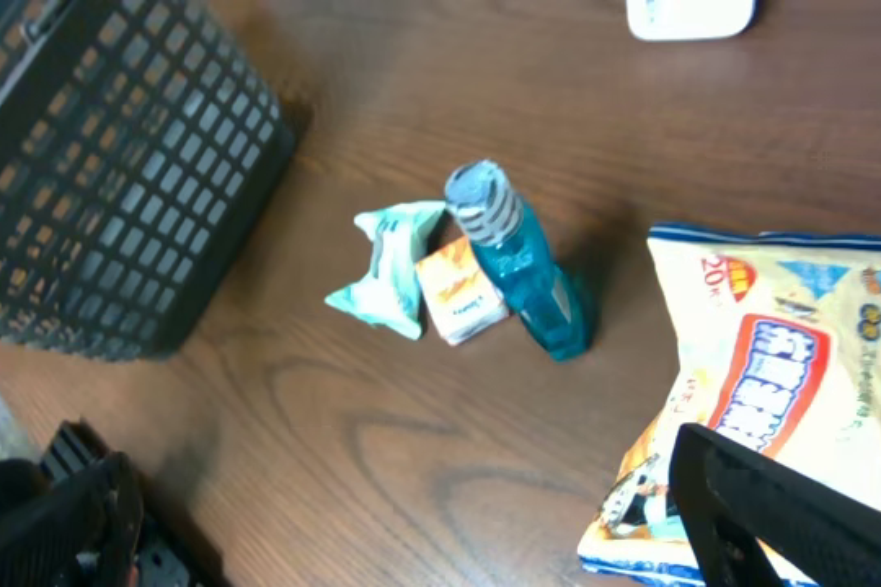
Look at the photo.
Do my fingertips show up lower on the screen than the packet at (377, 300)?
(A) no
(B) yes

B

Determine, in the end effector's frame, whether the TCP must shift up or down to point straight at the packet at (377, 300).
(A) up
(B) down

B

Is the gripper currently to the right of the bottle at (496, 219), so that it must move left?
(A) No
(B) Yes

A

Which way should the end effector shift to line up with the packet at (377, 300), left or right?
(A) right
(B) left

B

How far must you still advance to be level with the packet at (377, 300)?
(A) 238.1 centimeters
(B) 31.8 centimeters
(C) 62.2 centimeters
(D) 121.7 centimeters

B

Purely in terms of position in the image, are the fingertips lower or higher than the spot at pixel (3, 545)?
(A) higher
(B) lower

A

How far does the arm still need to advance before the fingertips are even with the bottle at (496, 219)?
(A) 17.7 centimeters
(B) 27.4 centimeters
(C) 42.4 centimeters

A

